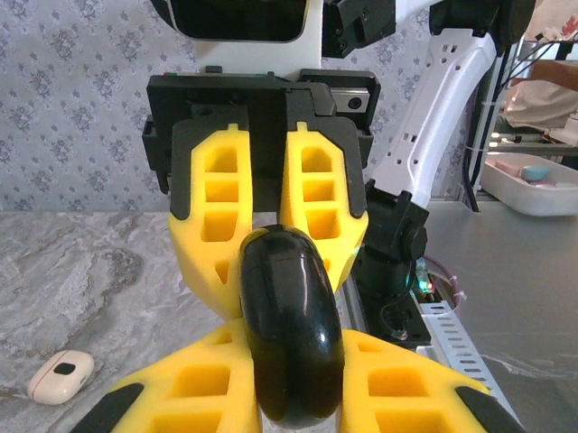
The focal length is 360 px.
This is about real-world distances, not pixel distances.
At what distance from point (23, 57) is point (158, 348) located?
23.50 inches

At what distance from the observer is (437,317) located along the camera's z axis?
44.7cm

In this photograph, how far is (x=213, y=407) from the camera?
57mm

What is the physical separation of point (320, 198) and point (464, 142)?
67.5 centimetres

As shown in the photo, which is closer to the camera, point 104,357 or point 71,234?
point 104,357

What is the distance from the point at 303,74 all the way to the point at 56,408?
1.238ft

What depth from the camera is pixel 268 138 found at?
0.496 feet

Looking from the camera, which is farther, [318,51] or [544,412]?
[544,412]

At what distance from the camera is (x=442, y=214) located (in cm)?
70.0

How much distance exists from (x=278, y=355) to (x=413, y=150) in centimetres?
36.8

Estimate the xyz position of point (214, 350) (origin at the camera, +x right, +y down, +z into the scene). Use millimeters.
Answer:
(-16, 28, 74)

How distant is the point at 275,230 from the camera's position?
0.281 ft

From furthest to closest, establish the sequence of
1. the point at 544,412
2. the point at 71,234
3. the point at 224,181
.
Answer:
1. the point at 71,234
2. the point at 544,412
3. the point at 224,181

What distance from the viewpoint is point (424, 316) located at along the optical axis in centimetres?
44.8

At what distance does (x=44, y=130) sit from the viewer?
692 mm

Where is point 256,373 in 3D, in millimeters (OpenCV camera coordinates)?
(-7, 31, 70)

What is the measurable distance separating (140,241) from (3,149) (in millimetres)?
390

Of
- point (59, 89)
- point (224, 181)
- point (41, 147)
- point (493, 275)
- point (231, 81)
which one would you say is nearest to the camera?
point (224, 181)

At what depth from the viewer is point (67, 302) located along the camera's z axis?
45.7 cm

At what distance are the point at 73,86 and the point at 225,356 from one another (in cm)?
75.7

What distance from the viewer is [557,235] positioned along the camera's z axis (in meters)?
0.634

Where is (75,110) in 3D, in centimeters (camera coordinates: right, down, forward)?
(-42.0, -20.6, 67.6)

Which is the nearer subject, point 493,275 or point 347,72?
point 347,72
